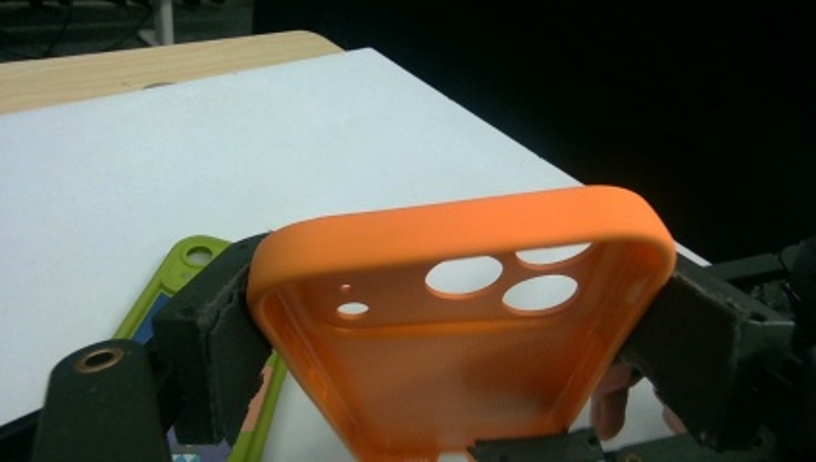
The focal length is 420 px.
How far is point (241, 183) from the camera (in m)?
0.284
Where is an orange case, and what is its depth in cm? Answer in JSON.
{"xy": [433, 362], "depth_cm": 9.8}
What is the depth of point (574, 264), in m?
0.079
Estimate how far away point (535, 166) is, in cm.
43.1
